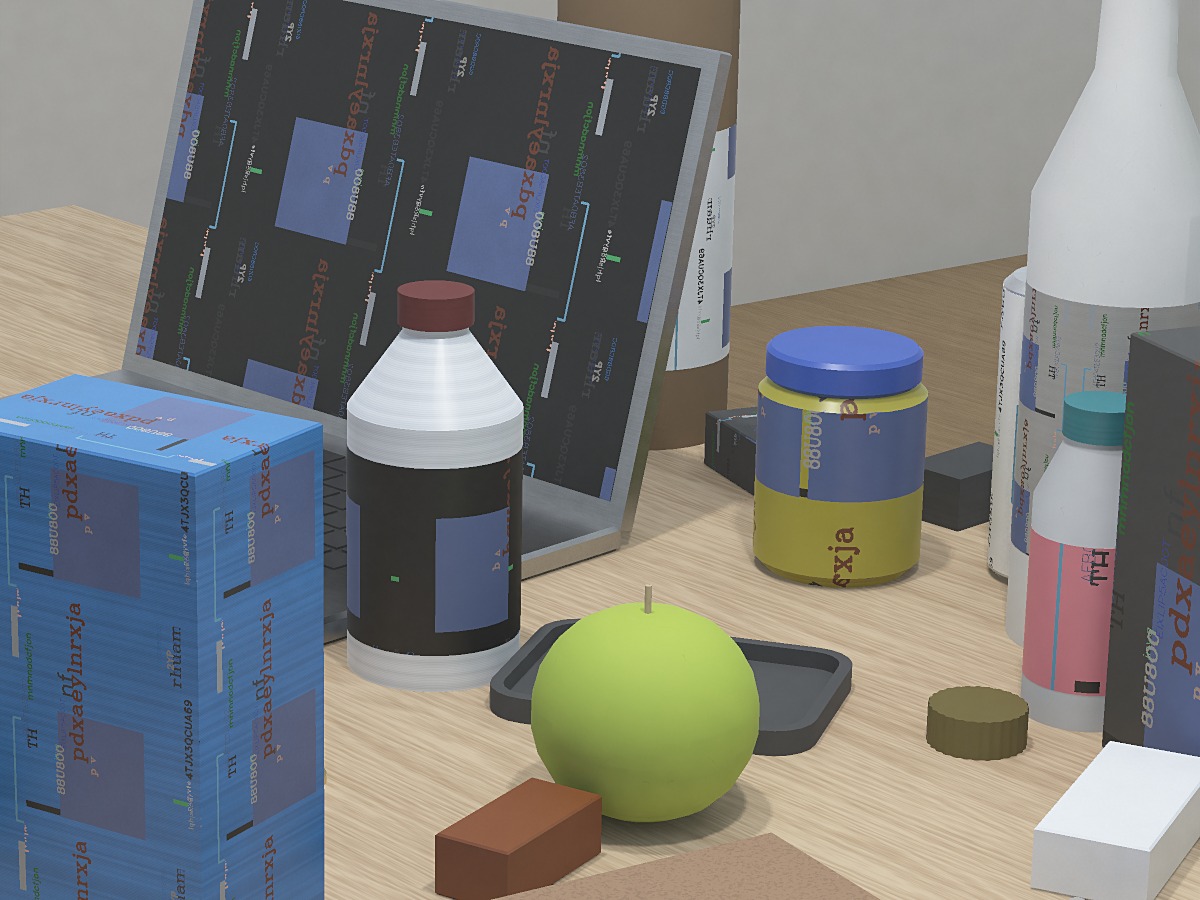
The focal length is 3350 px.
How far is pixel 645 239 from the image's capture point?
4.847 ft

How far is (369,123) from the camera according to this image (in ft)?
5.24

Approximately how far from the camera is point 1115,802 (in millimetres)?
1162

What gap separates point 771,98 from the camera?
440.5cm

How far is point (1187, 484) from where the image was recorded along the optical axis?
119.8 centimetres

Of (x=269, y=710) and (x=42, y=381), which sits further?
(x=42, y=381)

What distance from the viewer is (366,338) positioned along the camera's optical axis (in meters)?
1.59

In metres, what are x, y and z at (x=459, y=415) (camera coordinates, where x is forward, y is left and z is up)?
(1.284, 0.054, 0.013)

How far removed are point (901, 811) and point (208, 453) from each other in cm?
32.6

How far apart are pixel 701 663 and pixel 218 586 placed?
21.6 centimetres

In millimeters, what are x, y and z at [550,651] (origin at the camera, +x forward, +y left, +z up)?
(1189, 18, -72)

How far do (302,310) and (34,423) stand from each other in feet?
1.91

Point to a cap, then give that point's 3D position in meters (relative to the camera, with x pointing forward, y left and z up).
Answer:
(977, 723), at (1.252, -0.141, -0.102)

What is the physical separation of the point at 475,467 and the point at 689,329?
344 millimetres

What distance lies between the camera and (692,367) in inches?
63.85

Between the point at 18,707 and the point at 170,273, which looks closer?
the point at 18,707

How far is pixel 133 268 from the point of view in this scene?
1.95 meters

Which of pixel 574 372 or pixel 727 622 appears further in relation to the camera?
pixel 574 372
